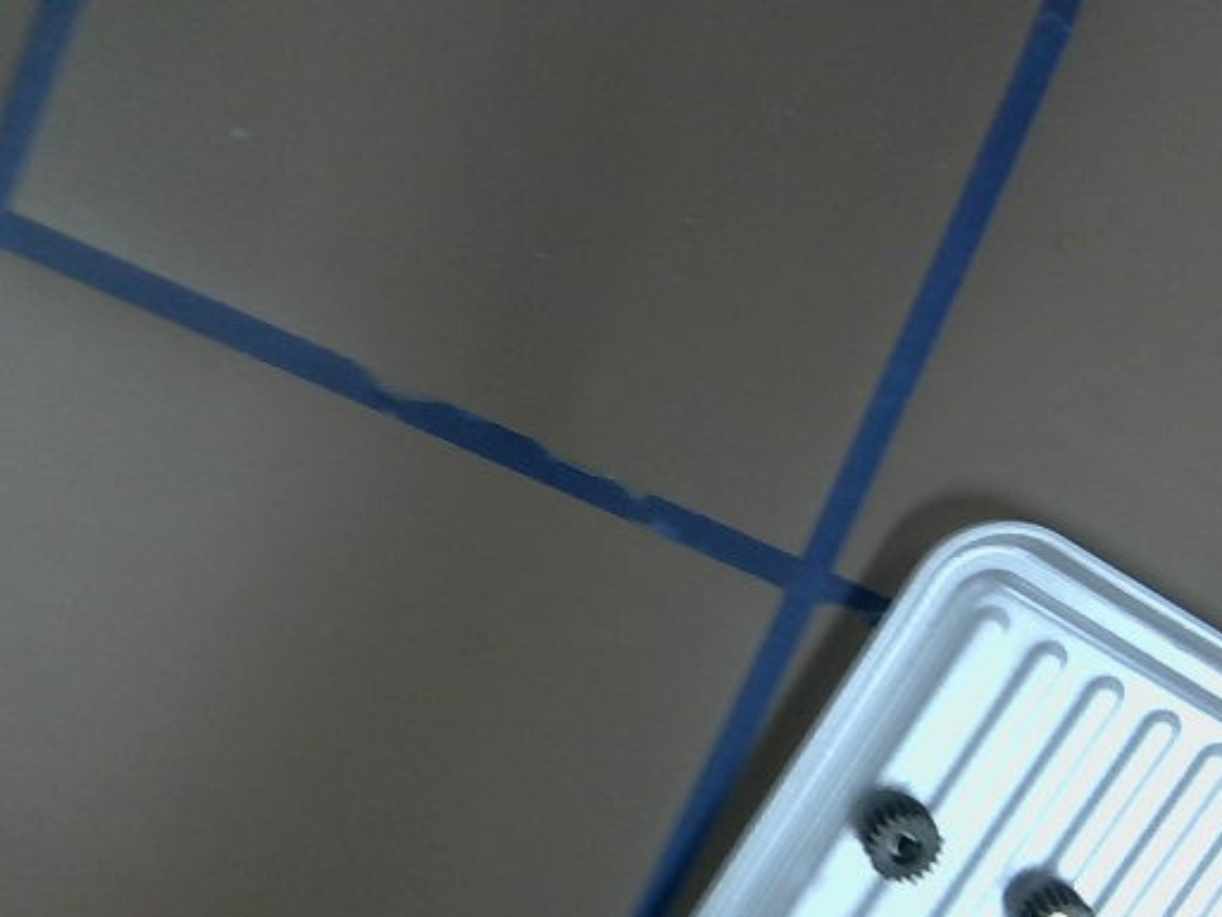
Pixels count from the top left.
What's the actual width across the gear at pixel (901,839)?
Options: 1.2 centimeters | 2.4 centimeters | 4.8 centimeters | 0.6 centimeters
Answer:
2.4 centimeters
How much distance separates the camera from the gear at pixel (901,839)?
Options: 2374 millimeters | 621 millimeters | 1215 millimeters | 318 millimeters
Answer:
318 millimeters
